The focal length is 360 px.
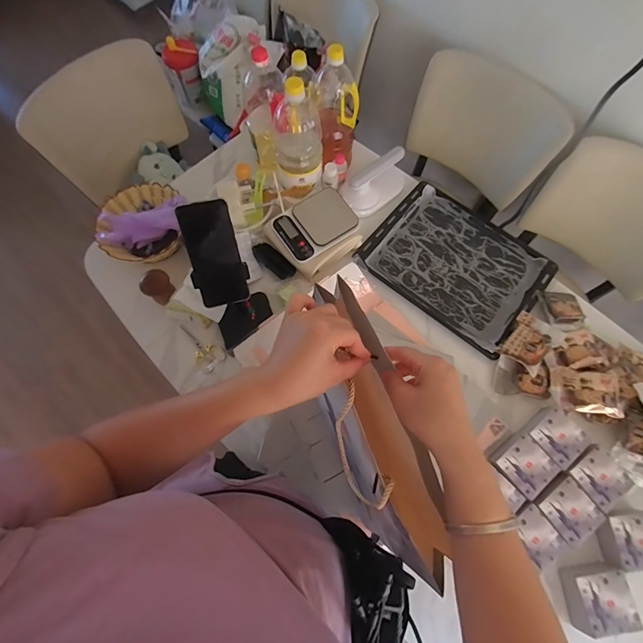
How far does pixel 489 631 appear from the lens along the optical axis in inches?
11.16

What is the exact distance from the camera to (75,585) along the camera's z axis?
0.196m

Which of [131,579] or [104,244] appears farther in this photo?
[104,244]

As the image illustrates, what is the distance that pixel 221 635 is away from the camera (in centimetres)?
21.9

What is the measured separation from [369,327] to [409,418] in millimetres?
122

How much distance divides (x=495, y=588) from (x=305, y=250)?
0.655 metres

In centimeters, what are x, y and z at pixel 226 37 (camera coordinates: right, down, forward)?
(-28.9, -86.3, 108.1)

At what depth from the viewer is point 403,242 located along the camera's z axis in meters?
0.853

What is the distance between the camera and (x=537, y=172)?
38.50 inches

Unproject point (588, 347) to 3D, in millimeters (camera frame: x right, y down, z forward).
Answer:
(536, 52, 713)

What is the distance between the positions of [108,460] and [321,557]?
0.237 m

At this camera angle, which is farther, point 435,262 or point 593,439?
point 435,262

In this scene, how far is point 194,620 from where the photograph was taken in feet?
0.712

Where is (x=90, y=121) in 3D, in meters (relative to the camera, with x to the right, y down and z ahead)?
(-0.643, -0.556, 0.992)

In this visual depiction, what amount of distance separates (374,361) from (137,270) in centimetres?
61.7

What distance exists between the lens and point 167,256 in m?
0.804

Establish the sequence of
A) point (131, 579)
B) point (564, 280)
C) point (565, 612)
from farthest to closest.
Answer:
1. point (564, 280)
2. point (565, 612)
3. point (131, 579)

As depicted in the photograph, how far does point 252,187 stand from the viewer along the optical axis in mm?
844

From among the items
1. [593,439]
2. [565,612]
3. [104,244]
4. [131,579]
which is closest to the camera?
[131,579]

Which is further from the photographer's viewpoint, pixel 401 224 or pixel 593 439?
pixel 401 224

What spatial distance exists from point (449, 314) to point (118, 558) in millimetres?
727

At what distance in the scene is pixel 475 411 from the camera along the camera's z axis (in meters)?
0.708

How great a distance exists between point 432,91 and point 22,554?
1.269 metres
